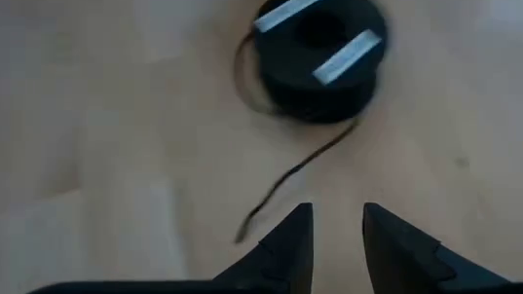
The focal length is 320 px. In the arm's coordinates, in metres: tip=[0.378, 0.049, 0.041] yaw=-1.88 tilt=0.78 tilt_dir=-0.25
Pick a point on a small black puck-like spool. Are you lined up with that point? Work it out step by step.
Small black puck-like spool: pixel (296, 47)
Going straight down, the gripper lands at: (336, 238)
Offset right in the picture ≈ -0.017 m
Offset up in the picture ≈ 0.083 m
Picture right, in the arm's axes = (cos(yaw), sin(yaw)) = (cos(-1.88), sin(-1.88)) = (-0.304, -0.953)
Picture up, in the arm's axes = (-sin(yaw), cos(yaw)) = (0.953, -0.304)
Move = offset right × picture right + offset up × picture up = -0.017 × (-0.304, -0.953) + 0.083 × (0.953, -0.304) = (0.084, -0.009) m
Target = tip + move = (0.378, 0.049) + (0.084, -0.009) = (0.462, 0.040) m
Length of the move = √(0.084² + (-0.009)²) = 0.084 m
Lined up (within 0.02 m)? 0.084 ≥ 0.02, so no
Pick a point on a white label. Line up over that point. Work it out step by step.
White label: pixel (365, 42)
Going straight down, the gripper lands at: (336, 238)
Offset right in the picture ≈ 0.015 m
Offset up in the picture ≈ 0.085 m
Picture right, in the arm's axes = (cos(yaw), sin(yaw)) = (cos(-1.88), sin(-1.88)) = (-0.304, -0.953)
Picture up, in the arm's axes = (-sin(yaw), cos(yaw)) = (0.953, -0.304)
Move = offset right × picture right + offset up × picture up = 0.015 × (-0.304, -0.953) + 0.085 × (0.953, -0.304) = (0.076, -0.040) m
Target = tip + move = (0.378, 0.049) + (0.076, -0.040) = (0.454, 0.009) m
Length of the move = √(0.076² + (-0.040)²) = 0.086 m
Lined up before moving (within 0.02 m)? 0.086 ≥ 0.02, so no
